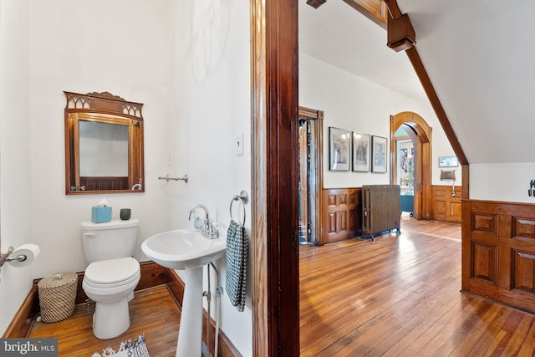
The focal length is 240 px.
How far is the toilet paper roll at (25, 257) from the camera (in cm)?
129.7
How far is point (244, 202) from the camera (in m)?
1.217
